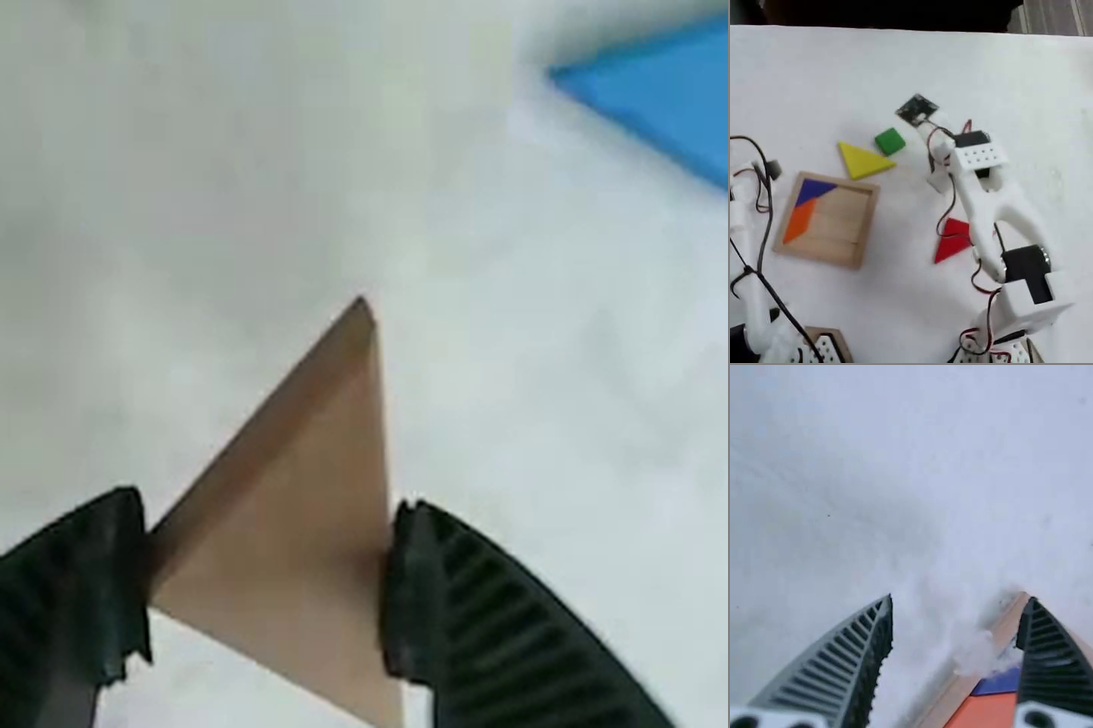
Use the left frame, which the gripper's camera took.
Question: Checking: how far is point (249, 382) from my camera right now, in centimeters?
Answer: 16.3 cm

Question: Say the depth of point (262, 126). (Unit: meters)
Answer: 0.157 m

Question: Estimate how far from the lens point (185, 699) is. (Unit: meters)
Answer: 0.171 m

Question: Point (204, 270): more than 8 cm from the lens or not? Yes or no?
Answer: yes

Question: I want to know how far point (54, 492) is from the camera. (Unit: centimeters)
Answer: 15.9 cm

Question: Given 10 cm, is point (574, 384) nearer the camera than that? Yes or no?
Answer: no

